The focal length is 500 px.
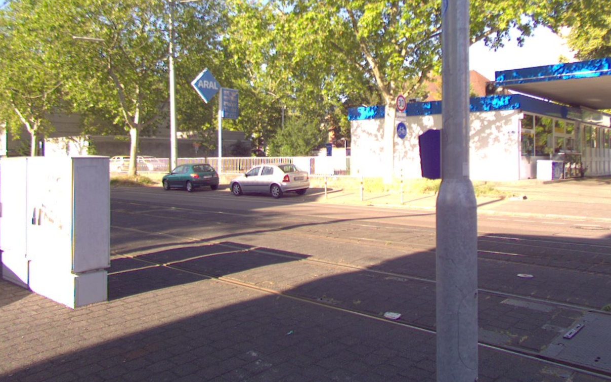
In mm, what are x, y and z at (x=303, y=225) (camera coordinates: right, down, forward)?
(-22, 688, 10457)

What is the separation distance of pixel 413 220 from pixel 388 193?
9.12 meters

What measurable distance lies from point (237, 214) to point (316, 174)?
18.0m

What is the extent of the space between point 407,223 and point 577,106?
26.2 meters

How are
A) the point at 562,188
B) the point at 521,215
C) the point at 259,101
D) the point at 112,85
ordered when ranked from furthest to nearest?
the point at 259,101
the point at 112,85
the point at 562,188
the point at 521,215

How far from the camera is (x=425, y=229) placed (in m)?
9.83

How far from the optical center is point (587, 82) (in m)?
22.0

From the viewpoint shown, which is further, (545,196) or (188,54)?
(188,54)

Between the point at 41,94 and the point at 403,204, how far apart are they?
3423cm

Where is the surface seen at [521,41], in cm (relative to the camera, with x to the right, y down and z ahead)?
(884, -593, 2001)

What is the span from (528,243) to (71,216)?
667 cm

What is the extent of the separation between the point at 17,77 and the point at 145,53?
11711 mm

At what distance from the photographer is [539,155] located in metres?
25.0

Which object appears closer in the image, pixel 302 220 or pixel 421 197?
pixel 302 220

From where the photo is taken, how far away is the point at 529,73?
2157 cm

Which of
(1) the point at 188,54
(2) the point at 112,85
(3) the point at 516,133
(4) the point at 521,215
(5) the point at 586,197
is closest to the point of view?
(4) the point at 521,215

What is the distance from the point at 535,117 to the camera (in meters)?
23.8

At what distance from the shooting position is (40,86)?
35.2m

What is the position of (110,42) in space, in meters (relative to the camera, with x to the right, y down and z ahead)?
(-11.95, -8.84, 30.70)

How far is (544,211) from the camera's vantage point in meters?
14.7

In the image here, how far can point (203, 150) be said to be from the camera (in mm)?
54465

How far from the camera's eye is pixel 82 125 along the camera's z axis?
6586 centimetres

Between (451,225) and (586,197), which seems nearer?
(451,225)
